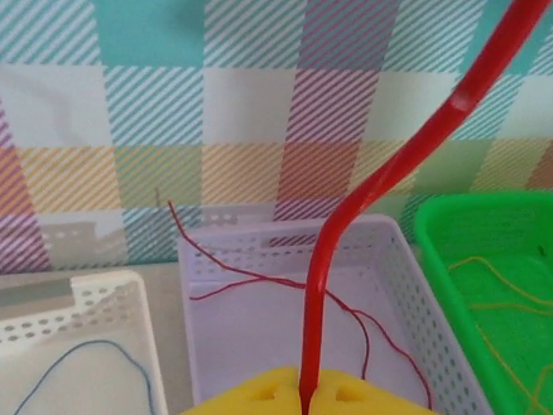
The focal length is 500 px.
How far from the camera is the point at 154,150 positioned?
0.510 m

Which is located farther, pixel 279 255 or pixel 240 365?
pixel 279 255

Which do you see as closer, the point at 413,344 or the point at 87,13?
the point at 87,13

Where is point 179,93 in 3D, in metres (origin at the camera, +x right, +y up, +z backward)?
(-0.090, 0.106, -0.469)

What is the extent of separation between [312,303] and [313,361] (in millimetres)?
12

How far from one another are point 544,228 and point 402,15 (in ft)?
1.216

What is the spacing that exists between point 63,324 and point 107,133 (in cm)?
19.6

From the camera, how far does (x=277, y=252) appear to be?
1.910 feet

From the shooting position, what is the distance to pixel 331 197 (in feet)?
1.988

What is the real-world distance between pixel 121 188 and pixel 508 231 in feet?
1.605

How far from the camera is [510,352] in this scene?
0.561m

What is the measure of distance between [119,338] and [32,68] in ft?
0.898

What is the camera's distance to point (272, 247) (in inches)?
22.56

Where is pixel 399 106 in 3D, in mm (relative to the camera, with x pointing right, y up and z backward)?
(133, 109, -527)

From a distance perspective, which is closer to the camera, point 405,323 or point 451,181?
point 405,323

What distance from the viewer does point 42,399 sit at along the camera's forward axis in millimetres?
472

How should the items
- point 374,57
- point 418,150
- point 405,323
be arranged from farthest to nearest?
point 405,323 → point 374,57 → point 418,150

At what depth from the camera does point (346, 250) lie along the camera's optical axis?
606mm

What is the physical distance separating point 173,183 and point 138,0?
0.200 metres

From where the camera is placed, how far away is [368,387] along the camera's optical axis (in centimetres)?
8.1

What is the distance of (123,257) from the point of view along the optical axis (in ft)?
2.005

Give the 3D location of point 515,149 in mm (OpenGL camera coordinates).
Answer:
(303, 73, -610)

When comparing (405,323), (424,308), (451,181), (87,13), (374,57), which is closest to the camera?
(87,13)
